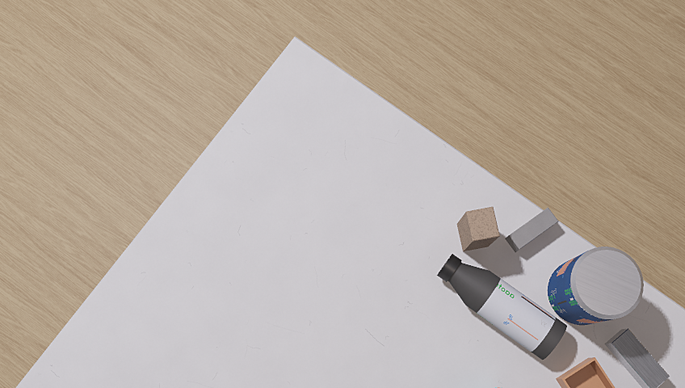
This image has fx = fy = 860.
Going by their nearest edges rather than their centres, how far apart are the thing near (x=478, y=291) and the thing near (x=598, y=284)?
~0.007 m
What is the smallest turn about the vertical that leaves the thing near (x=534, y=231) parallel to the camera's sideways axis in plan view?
~35 degrees
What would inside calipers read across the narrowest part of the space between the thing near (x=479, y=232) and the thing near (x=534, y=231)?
~0.021 m
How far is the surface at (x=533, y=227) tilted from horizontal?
~0 degrees
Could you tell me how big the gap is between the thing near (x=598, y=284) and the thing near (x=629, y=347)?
~0.023 m
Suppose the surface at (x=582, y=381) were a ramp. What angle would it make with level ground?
~0 degrees
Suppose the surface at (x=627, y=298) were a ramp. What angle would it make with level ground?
~0 degrees
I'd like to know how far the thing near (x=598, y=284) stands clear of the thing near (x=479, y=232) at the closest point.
~0.077 m
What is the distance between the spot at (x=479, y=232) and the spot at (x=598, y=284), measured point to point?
~0.131 m
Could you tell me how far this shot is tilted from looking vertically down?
~12 degrees
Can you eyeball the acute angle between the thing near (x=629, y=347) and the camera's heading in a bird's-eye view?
~39 degrees
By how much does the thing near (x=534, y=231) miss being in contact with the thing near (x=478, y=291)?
~0.039 m
